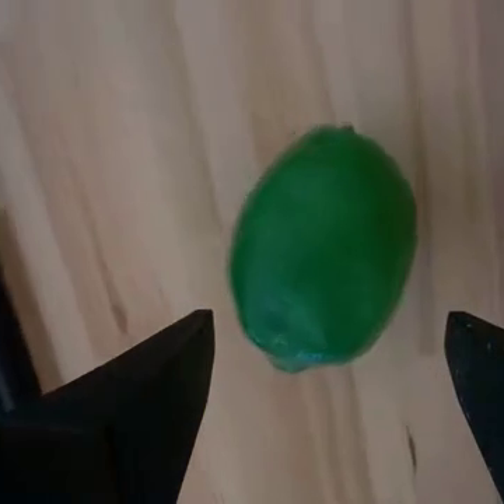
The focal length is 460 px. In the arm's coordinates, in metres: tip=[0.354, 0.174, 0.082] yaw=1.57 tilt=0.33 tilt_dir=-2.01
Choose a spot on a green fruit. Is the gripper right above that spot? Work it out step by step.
Green fruit: pixel (325, 238)
Where the gripper would land: (360, 300)
Offset right in the picture ~ -0.011 m
Offset up in the picture ~ 0.019 m
Picture right, in the arm's axes = (cos(yaw), sin(yaw)) = (cos(1.57), sin(1.57)) = (0.001, 1.000)
Picture up, in the arm's axes = (-sin(yaw), cos(yaw)) = (-1.000, 0.001)
Move = offset right * picture right + offset up * picture up = -0.011 * (0.001, 1.000) + 0.019 * (-1.000, 0.001) = (-0.019, -0.011) m
Goal = tip + move = (0.354, 0.174) + (-0.019, -0.011) = (0.335, 0.163) m
Distance to move = sqrt((-0.019)**2 + (-0.011)**2) = 0.022 m
Lined up (within 0.02 m)? 0.022 >= 0.02, so no
